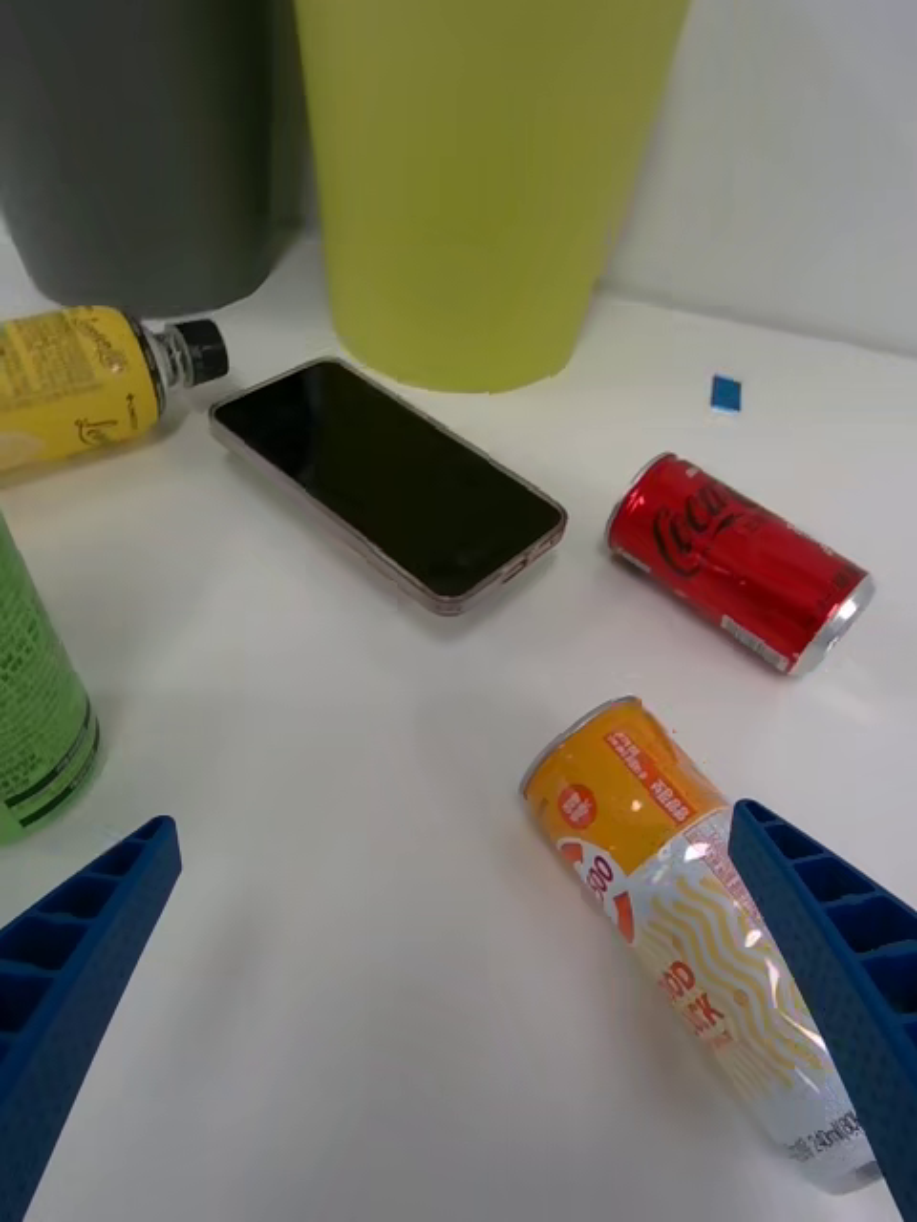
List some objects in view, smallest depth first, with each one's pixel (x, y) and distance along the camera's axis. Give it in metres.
orange and white can: [646, 831], 0.218 m
red soda can: [784, 594], 0.298 m
black smartphone: [421, 503], 0.317 m
yellow bottle: [75, 380], 0.334 m
yellow bottle: [478, 159], 0.343 m
small blue square: [726, 394], 0.472 m

